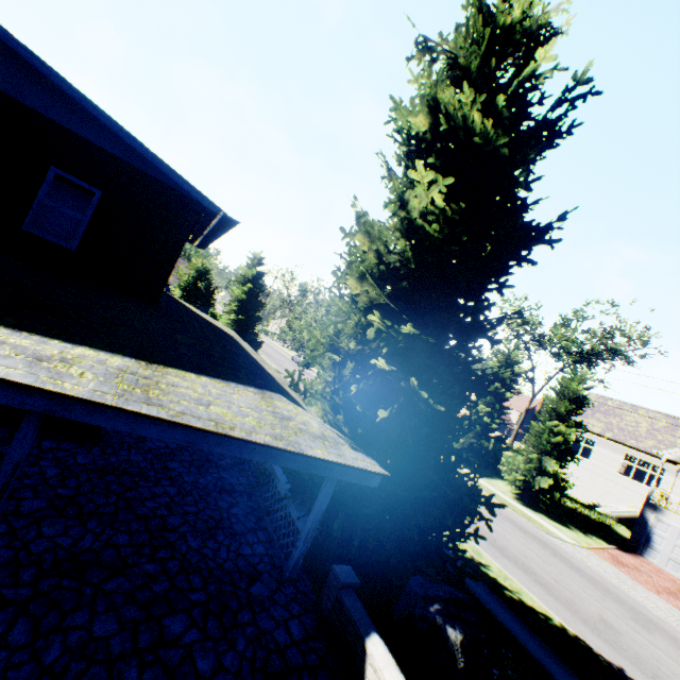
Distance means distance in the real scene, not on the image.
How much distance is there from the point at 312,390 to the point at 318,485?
7.40 feet

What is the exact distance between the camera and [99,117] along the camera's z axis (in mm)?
7609

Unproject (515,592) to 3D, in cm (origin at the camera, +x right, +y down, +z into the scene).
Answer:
(563, 808, 1089)

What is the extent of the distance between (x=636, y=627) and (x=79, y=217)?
22353mm

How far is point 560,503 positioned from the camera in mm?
23734

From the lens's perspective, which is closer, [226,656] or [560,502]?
[226,656]

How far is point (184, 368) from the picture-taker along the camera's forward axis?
668 cm

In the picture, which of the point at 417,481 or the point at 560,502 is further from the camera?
the point at 560,502

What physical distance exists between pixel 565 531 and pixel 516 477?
3.96m

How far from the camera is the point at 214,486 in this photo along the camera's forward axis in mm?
9500

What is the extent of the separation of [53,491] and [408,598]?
7746 millimetres

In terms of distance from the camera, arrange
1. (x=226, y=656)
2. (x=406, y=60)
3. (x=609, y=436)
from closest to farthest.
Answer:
(x=226, y=656), (x=406, y=60), (x=609, y=436)

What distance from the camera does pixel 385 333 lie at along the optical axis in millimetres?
7949

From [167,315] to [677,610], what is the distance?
1029 inches

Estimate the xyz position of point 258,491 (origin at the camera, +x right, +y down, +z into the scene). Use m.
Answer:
(-2.38, 4.43, 9.94)

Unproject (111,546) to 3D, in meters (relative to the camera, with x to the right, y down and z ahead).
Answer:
(-4.12, 3.72, 6.12)

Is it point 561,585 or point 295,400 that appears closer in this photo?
point 295,400

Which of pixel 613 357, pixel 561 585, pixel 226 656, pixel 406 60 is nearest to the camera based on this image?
pixel 226 656

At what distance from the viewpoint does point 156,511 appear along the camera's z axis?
24.6 ft

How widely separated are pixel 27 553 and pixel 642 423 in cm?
4180

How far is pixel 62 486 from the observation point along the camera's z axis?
7.04 m

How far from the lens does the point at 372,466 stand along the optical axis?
6953 millimetres

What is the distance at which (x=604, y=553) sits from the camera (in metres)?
20.7
